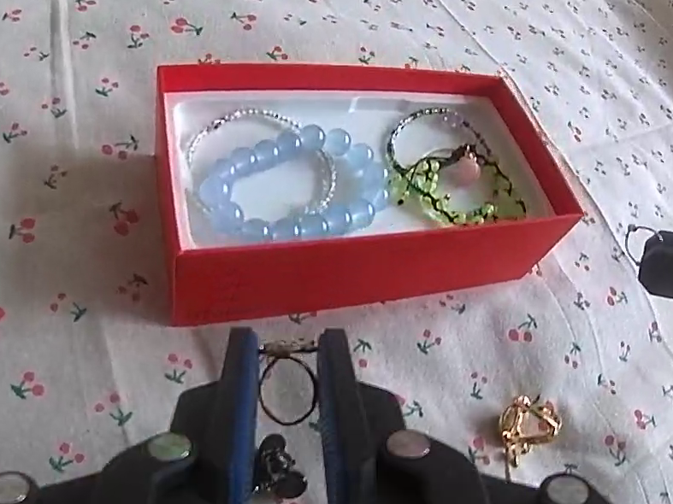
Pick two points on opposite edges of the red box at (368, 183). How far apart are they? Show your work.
True size ~ 10.8 cm
Edge pixels: (357, 65), (380, 301)
Apparent size = sqrt((380 - 357)**2 + (301 - 65)**2) = 237 px
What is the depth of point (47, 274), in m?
0.194
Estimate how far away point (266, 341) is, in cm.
20.5
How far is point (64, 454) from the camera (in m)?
0.158
